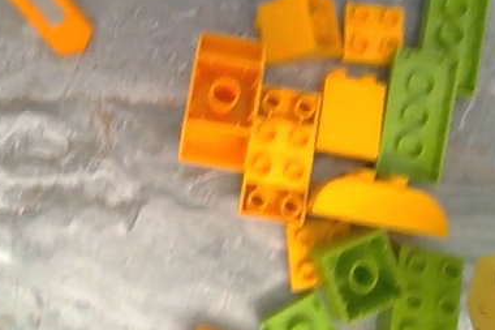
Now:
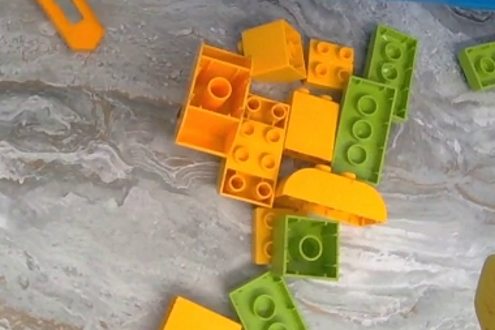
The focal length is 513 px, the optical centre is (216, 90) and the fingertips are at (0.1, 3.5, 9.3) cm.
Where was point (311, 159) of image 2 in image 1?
[352, 158]
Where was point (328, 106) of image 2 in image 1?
[371, 91]
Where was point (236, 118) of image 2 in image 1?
[248, 126]
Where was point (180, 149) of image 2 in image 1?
[188, 164]
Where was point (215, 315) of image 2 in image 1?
out of view
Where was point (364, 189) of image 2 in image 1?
[416, 199]
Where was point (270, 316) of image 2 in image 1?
out of view
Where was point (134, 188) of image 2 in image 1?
[145, 208]
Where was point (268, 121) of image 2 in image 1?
[295, 118]
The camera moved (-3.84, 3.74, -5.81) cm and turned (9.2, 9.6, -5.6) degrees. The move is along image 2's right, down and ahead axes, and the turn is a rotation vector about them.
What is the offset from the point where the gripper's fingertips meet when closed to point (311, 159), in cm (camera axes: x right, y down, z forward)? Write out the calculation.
Match in image 1: (352, 158)
Lens distortion: small
Without the rotation = (352, 158) rotated by (-9.2, -9.6, 5.6) degrees = (255, 250)
Parallax in y = 250 - 159 = 91 px
Pixels from centre = 250 - 90 = 160 px
Depth = (focal length · move down - pixels from centre · move ahead) / parallax = (513 · 3.74 - 160 · (-5.81)) / 91 = (1918.62 - (-929.6)) / 91 = 2848.22 / 91 = 31.3 cm
Right of the camera = (x - centre x) · depth / focal length = (311 - 216) · 31.3 / 513 = 5.8 cm
Down from the camera = (y - centre y) · depth / focal length = (159 - 90) · 31.3 / 513 = 4.2 cm
Offset = (right, down, depth) - fingertips = (5.8, 4.2, 31.3) - (0.1, 3.5, 9.3) = (5.7, 0.7, 22.0) cm
If I closed now, would that point be between the fingertips? no
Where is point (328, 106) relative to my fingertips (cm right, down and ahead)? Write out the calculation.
Match in image 1: (371, 91)
Lens distortion: small
Without the rotation = (371, 91) rotated by (-9.2, -9.6, 5.6) degrees = (278, 183)
Parallax in y = 183 - 106 = 77 px
Pixels from centre = 183 - 90 = 93 px
Depth = (focal length · move down - pixels from centre · move ahead) / parallax = (513 · 3.74 - 93 · (-5.81)) / 77 = (1918.62 - (-540.33)) / 77 = 2458.95 / 77 = 31.9 cm
Right of the camera = (x - centre x) · depth / focal length = (328 - 216) · 31.9 / 513 = 7.0 cm
Down from the camera = (y - centre y) · depth / focal length = (106 - 90) · 31.9 / 513 = 1.0 cm
Offset = (right, down, depth) - fingertips = (7.0, 1.0, 31.9) - (0.1, 3.5, 9.3) = (6.9, -2.5, 22.6) cm
If I closed now, would that point be between the fingertips? no
